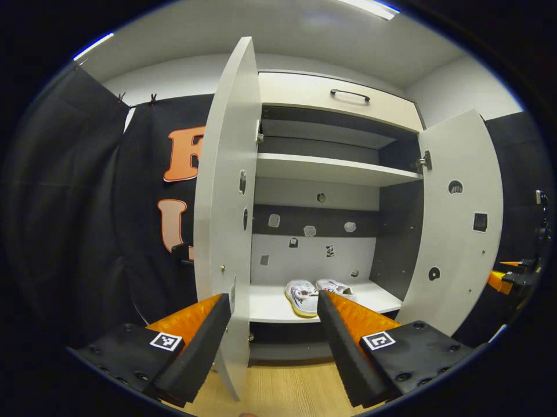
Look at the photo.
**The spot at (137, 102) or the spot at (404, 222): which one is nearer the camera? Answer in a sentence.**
Of the spot at (137, 102) and the spot at (404, 222), the one in front from the camera's view is the spot at (404, 222).

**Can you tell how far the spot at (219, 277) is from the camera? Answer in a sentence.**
The range from the camera to the spot at (219, 277) is 16.3 cm.

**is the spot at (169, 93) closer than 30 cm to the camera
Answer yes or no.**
No.

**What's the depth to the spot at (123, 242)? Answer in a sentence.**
The spot at (123, 242) has a depth from the camera of 65.7 cm.

